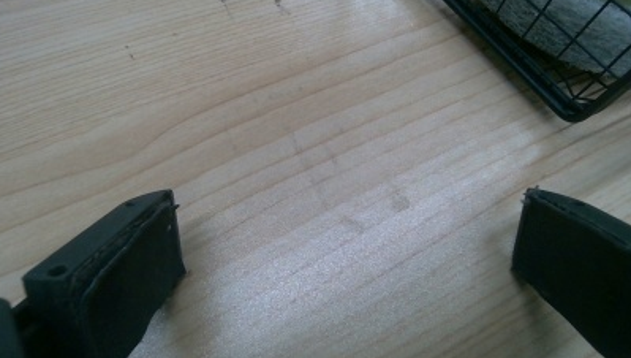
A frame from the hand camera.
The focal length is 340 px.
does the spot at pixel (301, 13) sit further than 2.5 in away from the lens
yes
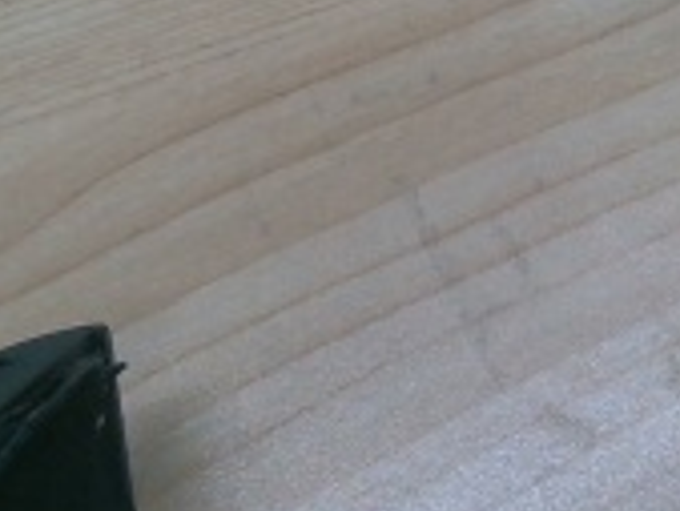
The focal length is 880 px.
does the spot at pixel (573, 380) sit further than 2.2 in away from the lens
yes
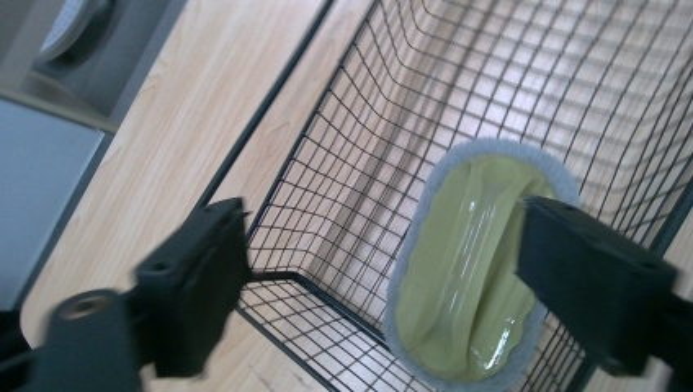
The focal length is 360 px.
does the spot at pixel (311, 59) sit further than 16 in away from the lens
no
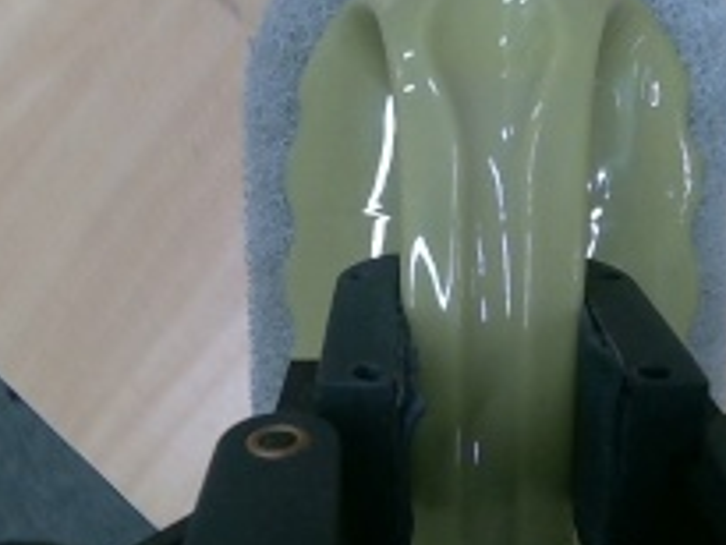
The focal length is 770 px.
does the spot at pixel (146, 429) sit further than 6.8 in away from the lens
yes
